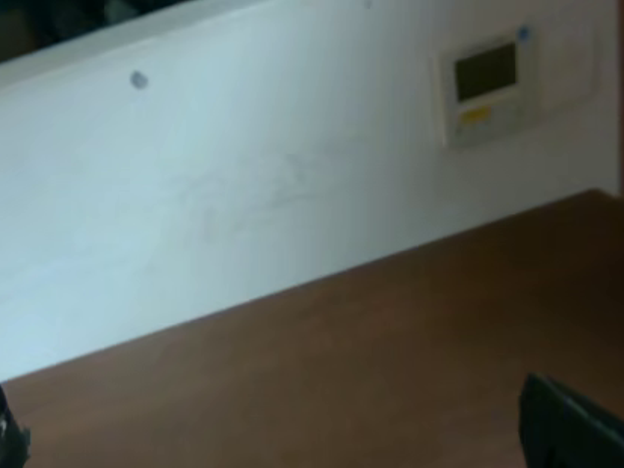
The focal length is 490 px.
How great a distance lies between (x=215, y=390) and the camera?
21.74 inches

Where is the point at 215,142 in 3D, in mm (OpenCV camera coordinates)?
(-119, -112, 590)

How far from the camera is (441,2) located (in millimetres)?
597

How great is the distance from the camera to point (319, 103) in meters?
0.607

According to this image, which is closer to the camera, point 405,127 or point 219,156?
point 219,156

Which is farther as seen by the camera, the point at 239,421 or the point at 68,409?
the point at 68,409

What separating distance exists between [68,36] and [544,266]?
24.63 inches

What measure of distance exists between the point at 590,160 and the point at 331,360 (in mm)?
486

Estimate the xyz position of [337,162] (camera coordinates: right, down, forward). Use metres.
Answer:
(0.031, -0.093, 0.647)

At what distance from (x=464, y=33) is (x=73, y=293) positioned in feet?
1.959

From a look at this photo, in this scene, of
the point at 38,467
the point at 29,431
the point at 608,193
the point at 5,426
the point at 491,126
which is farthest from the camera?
the point at 608,193

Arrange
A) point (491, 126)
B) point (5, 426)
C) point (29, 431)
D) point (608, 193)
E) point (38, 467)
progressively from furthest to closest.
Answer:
point (608, 193)
point (491, 126)
point (29, 431)
point (38, 467)
point (5, 426)

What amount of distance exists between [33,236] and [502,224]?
63.9cm

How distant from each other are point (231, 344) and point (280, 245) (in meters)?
0.150

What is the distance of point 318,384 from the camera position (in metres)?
0.533

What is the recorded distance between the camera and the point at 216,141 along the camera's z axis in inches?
23.22

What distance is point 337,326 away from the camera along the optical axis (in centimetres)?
61.0

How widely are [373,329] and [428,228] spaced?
0.671ft

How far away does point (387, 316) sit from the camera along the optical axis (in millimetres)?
610

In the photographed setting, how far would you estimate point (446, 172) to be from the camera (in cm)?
70.0

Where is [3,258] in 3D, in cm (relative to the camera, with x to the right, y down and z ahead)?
(-39.1, 3.2, 57.5)

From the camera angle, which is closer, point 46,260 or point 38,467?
point 38,467

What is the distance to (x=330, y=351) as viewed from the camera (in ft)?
1.886
